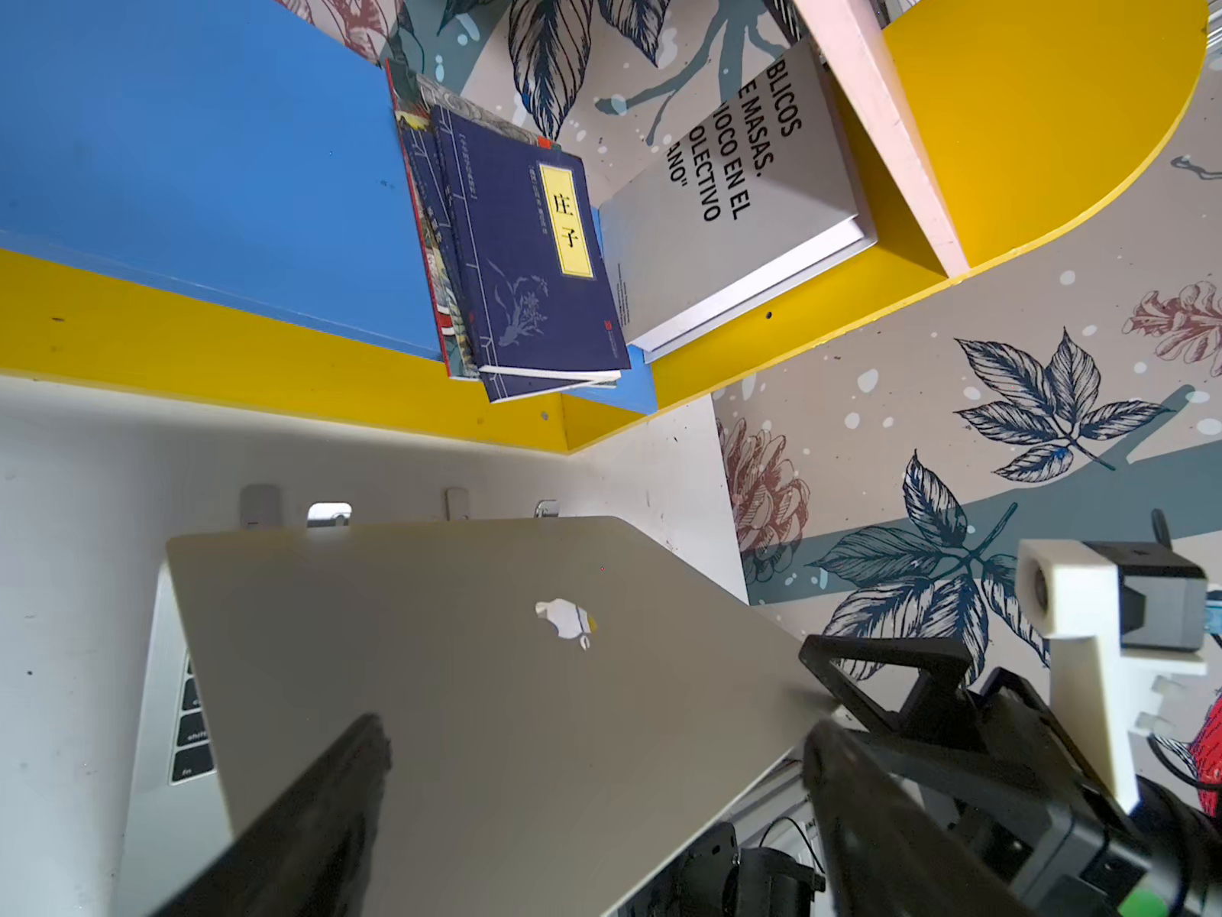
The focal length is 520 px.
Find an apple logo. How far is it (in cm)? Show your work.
Location: (562, 613)
Endpoints: (539, 602), (589, 635)
Span in the image = √((589 - 539)² + (635 - 602)²) = 60 px
True span ≈ 3.1 cm
Depth = focal length · true span / span in the image = 520 · 3.1 / 60 = 26.9 cm
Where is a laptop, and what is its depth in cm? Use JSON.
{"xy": [583, 692], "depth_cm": 22.0}
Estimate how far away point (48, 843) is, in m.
0.257
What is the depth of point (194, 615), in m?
0.189
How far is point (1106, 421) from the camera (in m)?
0.601
